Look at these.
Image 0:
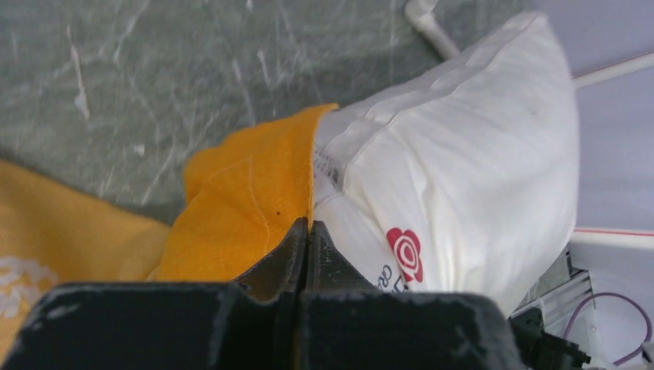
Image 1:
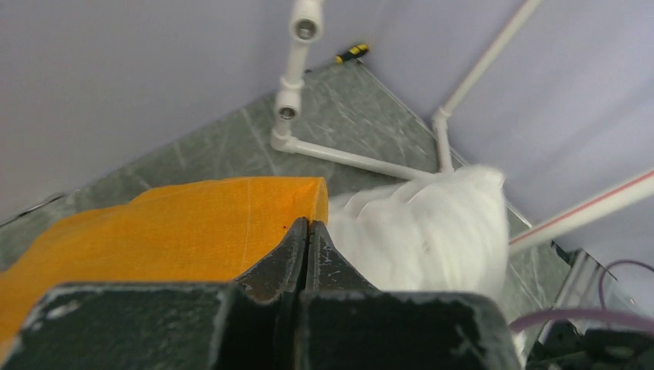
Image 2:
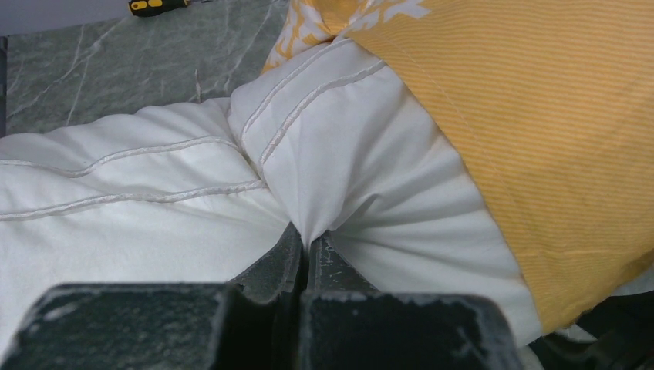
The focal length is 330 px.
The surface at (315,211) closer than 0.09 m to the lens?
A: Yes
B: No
B
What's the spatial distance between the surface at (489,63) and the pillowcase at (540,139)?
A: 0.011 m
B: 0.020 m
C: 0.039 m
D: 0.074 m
C
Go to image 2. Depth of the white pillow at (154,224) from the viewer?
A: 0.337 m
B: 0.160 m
B
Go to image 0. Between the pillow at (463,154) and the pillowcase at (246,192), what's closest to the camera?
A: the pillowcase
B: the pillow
A
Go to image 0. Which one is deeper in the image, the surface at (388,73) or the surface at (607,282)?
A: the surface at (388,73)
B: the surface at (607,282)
B
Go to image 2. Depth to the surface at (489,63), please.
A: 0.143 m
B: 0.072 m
A
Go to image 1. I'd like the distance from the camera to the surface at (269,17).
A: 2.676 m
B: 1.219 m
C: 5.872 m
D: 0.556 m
D
